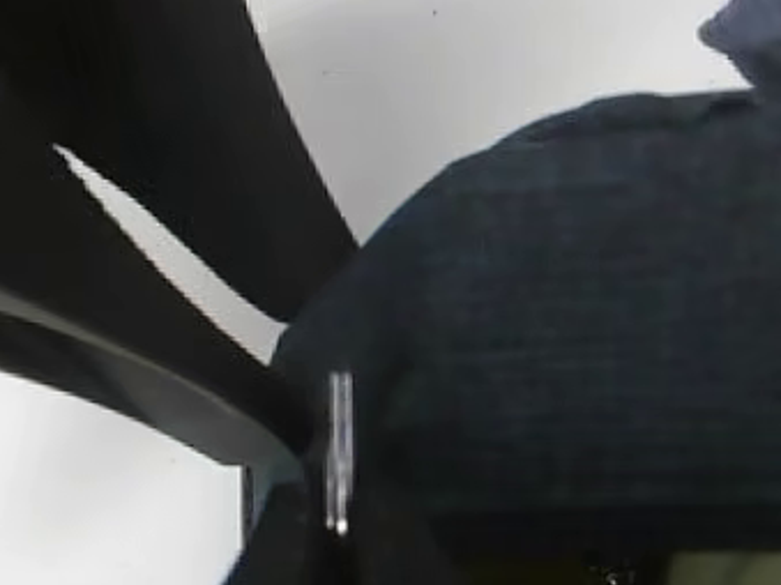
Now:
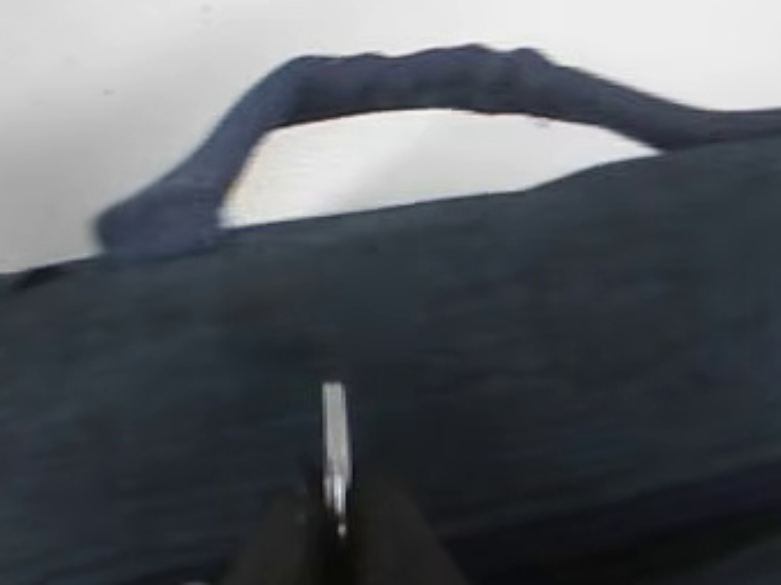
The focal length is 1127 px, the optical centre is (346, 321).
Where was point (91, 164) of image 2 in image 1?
[456, 77]
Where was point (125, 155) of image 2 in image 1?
[492, 71]
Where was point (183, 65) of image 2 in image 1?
out of view
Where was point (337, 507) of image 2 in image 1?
on the gripper
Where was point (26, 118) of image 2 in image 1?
[392, 24]
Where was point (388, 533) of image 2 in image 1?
on the gripper
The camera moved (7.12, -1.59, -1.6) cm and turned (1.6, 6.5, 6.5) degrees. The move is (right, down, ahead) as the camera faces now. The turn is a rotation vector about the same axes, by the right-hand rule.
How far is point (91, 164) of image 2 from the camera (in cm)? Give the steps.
Match in image 1: (456, 77)
Lens distortion: small
Corrected for the turn = (456, 77) rotated by (-1.6, -6.5, -6.5) degrees = (302, 107)
Shift in x = 302 − 91 = 211 px
Pixels from centre = 302 − 346 = -44 px
Depth = (focal length × move right − pixels from centre × move ahead) / shift = (1127 × 7.12 − (-44) × (-1.6)) / 211 = (8024.24 − 70.4) / 211 = 7953.84 / 211 = 37.7 cm
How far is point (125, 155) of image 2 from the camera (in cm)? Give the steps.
Match in image 1: (492, 71)
Lens distortion: small
Corrected for the turn = (492, 71) rotated by (-1.6, -6.5, -6.5) degrees = (336, 98)
Shift in x = 336 − 125 = 211 px
Pixels from centre = 336 − 346 = -10 px
Depth = (focal length × move right − pixels from centre × move ahead) / shift = (1127 × 7.12 − (-10) × (-1.6)) / 211 = (8024.24 − 16) / 211 = 8008.24 / 211 = 38.0 cm
